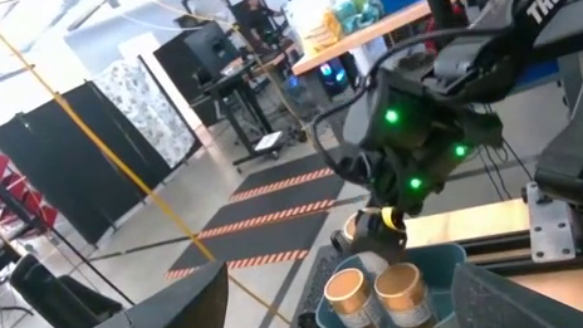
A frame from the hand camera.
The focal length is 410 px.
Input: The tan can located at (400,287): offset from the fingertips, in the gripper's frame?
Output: right 0.101m, then down 0.196m, then forward 0.336m
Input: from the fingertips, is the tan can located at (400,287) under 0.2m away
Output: nope
